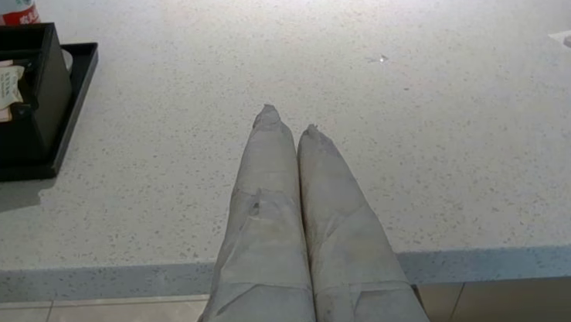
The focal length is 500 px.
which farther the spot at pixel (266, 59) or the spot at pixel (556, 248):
the spot at pixel (266, 59)
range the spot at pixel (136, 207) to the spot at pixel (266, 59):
259 millimetres
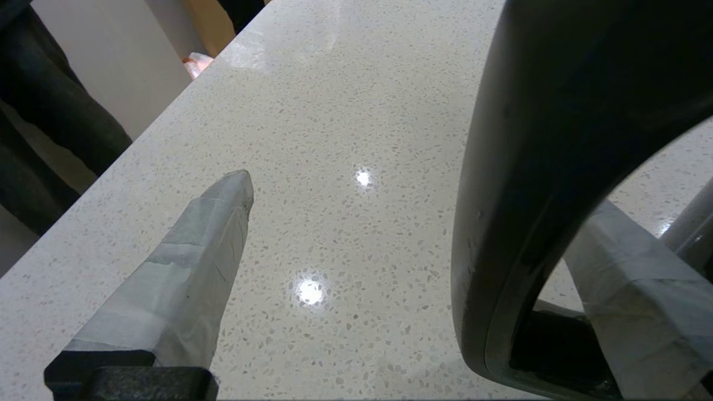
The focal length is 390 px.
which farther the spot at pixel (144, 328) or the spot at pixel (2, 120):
the spot at pixel (2, 120)
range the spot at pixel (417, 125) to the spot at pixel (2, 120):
1105 millimetres
